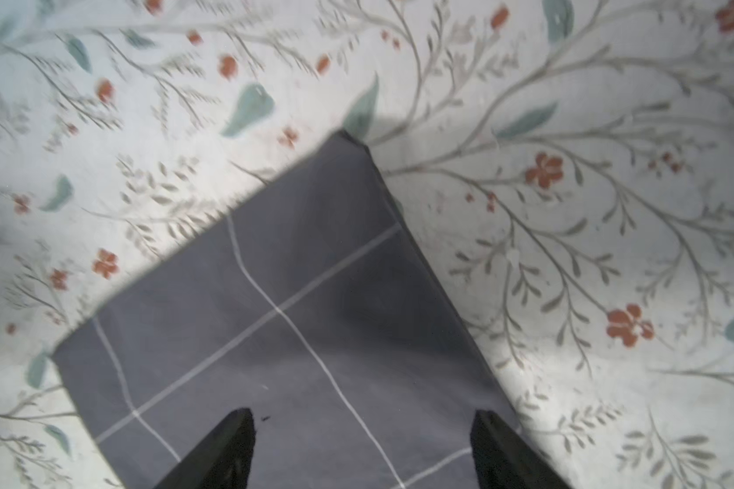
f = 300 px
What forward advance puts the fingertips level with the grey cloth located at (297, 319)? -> around 6.7 cm
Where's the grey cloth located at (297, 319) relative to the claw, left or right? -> left
